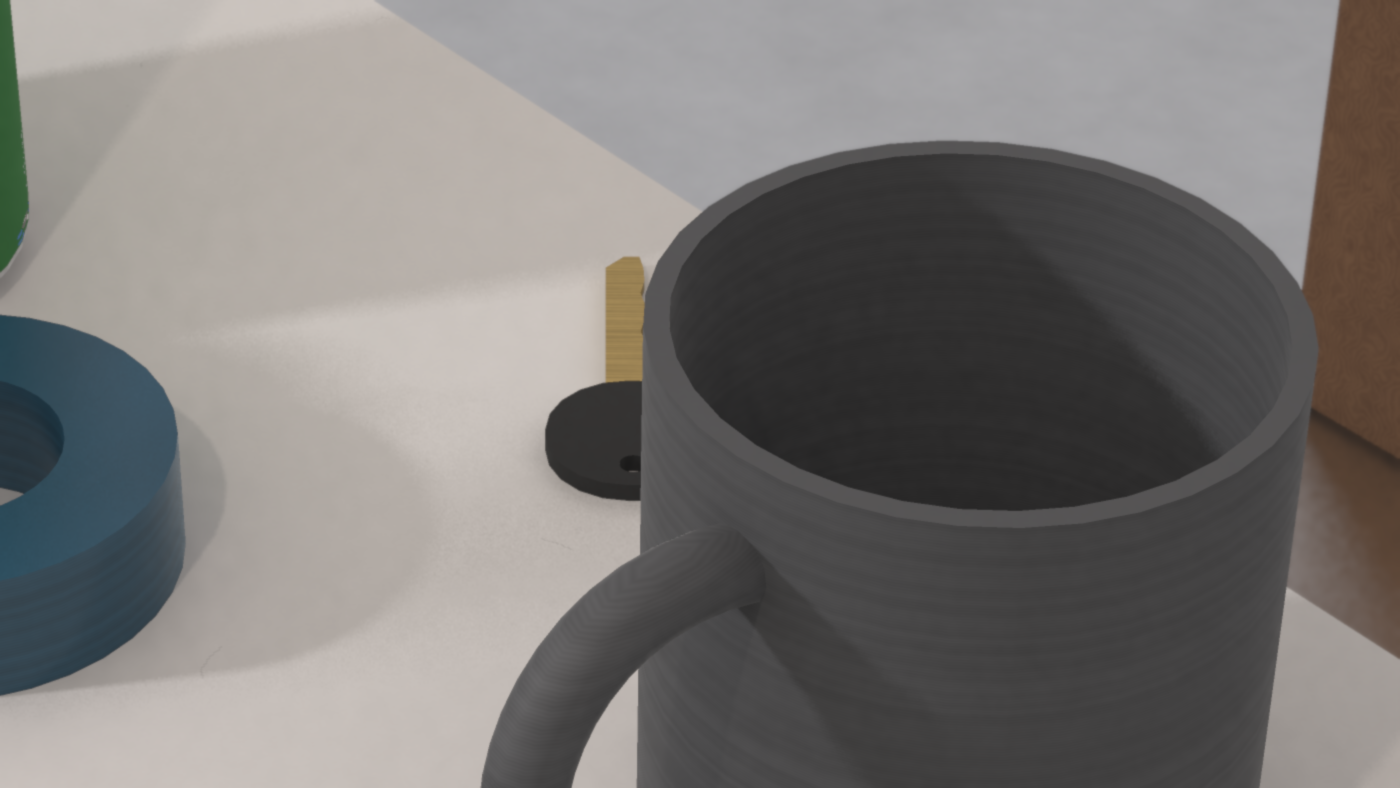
The distance from the camera to point (1239, 92) is 239.1 cm.
The range from the camera to point (371, 388) is 58.7 cm.
From where the picture was taken, point (1229, 500) is about 44.5 cm away.
Point (1321, 320) is at a depth of 209.5 cm.
The photo places point (1026, 745) at a depth of 45.3 cm.
Relative to the camera, point (1299, 515) sits at a depth of 205.7 cm.
